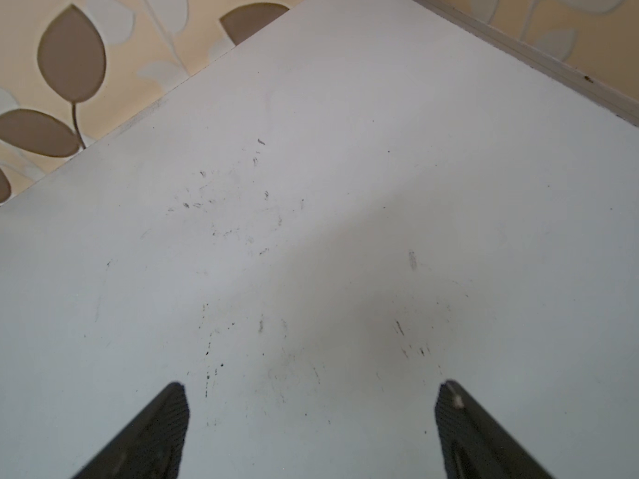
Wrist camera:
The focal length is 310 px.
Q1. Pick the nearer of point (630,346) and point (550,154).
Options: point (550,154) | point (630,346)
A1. point (630,346)

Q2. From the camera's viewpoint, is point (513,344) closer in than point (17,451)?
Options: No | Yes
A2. Yes

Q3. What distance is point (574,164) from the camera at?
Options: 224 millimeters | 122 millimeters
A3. 224 millimeters

